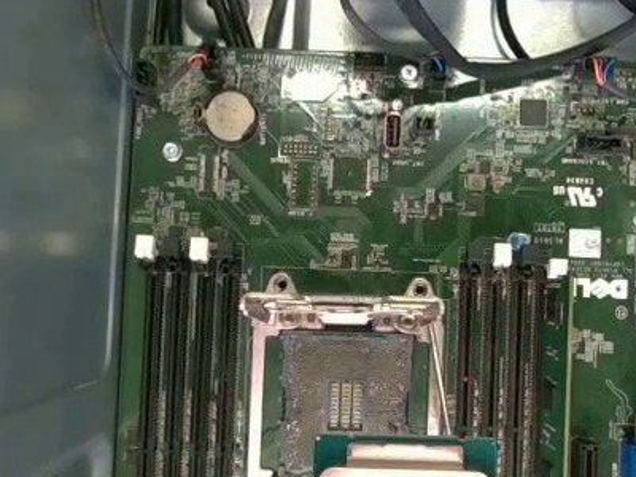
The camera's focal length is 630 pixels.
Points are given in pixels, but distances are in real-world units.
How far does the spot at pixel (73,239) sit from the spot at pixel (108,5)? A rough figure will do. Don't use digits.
Nine centimetres
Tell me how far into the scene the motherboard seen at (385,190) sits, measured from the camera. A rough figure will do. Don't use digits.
Twenty-six centimetres
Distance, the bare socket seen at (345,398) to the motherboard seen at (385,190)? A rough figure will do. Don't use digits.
Nine centimetres
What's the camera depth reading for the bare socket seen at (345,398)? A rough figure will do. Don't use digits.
Twenty-five centimetres
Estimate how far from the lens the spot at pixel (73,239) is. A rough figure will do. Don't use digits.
Twenty-two centimetres
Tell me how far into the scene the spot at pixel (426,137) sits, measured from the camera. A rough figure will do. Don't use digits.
Twenty-six centimetres
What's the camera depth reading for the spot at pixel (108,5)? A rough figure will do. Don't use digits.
Twenty-four centimetres
